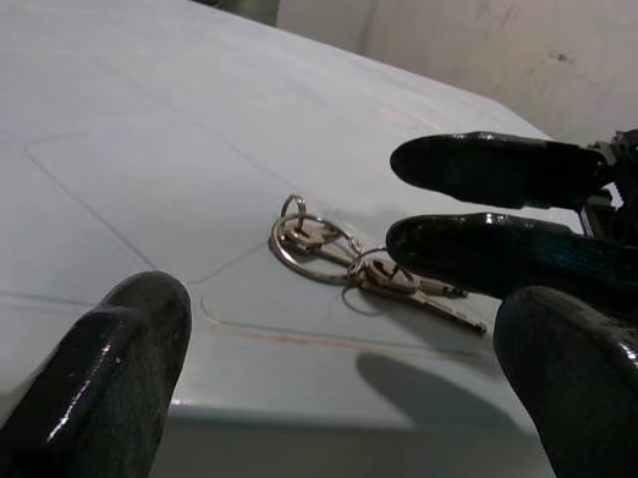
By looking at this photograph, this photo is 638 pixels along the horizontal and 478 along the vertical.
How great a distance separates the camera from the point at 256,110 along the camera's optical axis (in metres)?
0.366

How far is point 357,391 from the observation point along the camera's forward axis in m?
0.145

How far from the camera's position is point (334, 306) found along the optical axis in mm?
180

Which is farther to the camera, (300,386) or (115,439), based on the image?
(300,386)

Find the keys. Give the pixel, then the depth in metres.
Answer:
(361, 259), 0.207 metres

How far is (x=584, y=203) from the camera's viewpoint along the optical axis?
0.608 ft

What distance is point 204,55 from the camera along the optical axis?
463 mm

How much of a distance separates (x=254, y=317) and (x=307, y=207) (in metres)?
0.098

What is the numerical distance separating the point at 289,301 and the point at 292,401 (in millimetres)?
47

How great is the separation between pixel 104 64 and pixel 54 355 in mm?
331

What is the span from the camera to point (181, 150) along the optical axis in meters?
0.257

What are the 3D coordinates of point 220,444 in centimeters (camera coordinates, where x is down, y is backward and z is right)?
(5.2, -12.3, -2.5)

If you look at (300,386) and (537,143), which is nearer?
(300,386)

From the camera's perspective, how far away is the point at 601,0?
0.881 metres

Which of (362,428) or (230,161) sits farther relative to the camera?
(230,161)

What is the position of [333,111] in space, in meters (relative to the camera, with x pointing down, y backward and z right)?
(-0.112, -0.439, 0.012)

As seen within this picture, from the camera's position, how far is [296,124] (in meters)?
0.370

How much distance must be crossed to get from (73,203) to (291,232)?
0.085 metres
